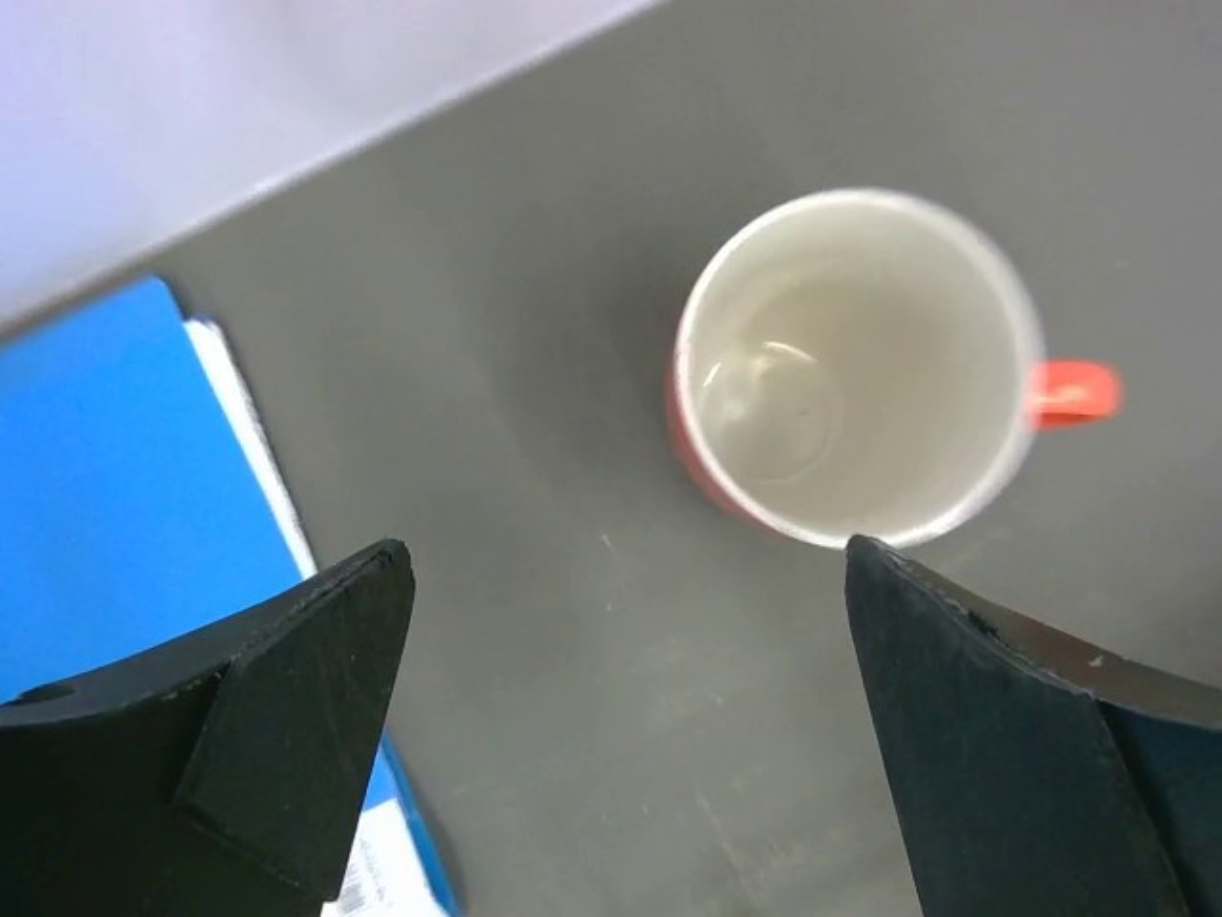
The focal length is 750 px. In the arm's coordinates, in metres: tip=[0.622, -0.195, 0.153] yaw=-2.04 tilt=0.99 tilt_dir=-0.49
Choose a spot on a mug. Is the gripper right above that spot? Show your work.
Mug: pixel (837, 386)
Going straight down, the gripper lands at: (623, 553)
Offset right in the picture ≈ 0.075 m
Offset up in the picture ≈ 0.056 m
Picture right, in the arm's axes = (cos(yaw), sin(yaw)) = (cos(-2.04), sin(-2.04)) = (-0.452, -0.892)
Picture up, in the arm's axes = (-sin(yaw), cos(yaw)) = (0.892, -0.452)
Move = offset right · picture right + offset up · picture up = 0.075 · (-0.452, -0.892) + 0.056 · (0.892, -0.452) = (0.016, -0.092) m
Goal = tip + move = (0.622, -0.195) + (0.016, -0.092) = (0.638, -0.287) m
Distance to move = √(0.016² + (-0.092)²) = 0.093 m
Lined up (within 0.02 m)? 0.093 ≥ 0.02, so no
